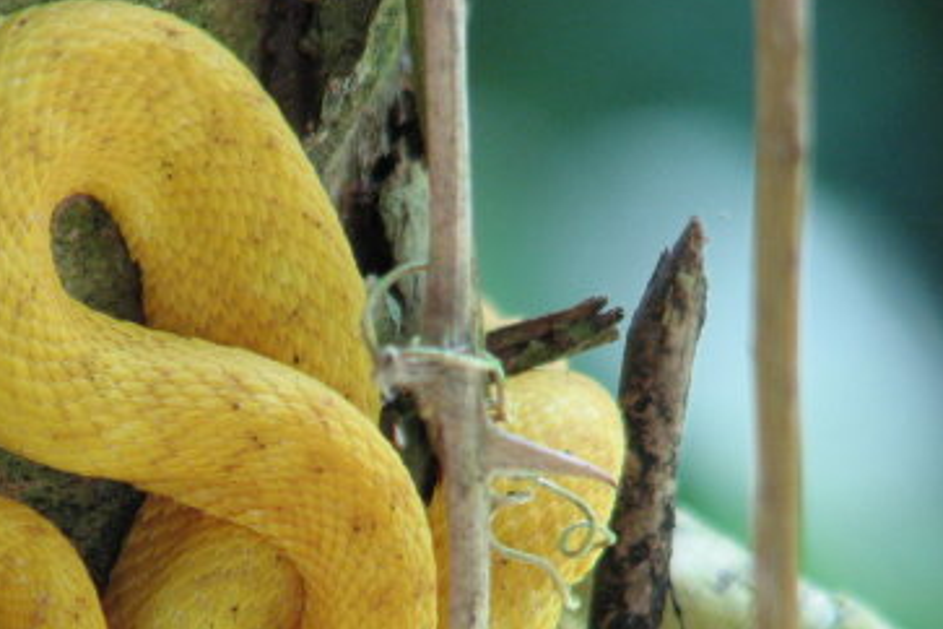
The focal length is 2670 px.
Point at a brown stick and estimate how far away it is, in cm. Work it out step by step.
Position in the image: (554, 336)
Edges: (489, 352), (622, 315)
Span in the image = sqrt((622 - 489)**2 + (352 - 315)**2) = 138 px
Actual span ~ 1.4 cm
Distance = focal length * actual span / span in the image = 2670 * 1.4 / 138 = 27.1 cm
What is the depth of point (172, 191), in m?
0.254
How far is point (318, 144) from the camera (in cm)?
26.1
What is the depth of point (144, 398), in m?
0.247
